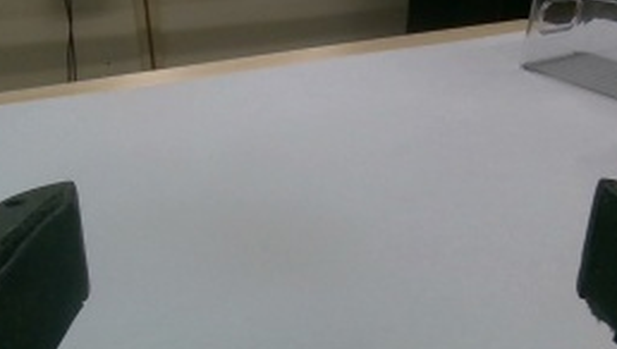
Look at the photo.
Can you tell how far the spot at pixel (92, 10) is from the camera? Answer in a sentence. The spot at pixel (92, 10) is at a depth of 136.2 centimetres.
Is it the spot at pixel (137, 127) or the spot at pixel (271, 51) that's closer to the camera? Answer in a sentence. Looking at the spot at pixel (137, 127) and the spot at pixel (271, 51), what sits nearer the lens is the spot at pixel (137, 127).
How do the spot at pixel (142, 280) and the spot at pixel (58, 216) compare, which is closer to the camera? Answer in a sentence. Looking at the spot at pixel (142, 280) and the spot at pixel (58, 216), the camera sits closer to the spot at pixel (58, 216).
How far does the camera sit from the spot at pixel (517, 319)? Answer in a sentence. By my estimate, the spot at pixel (517, 319) is 21.8 centimetres from the camera.
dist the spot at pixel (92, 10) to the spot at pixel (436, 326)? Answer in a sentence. The distance of the spot at pixel (92, 10) from the spot at pixel (436, 326) is about 140.7 centimetres.
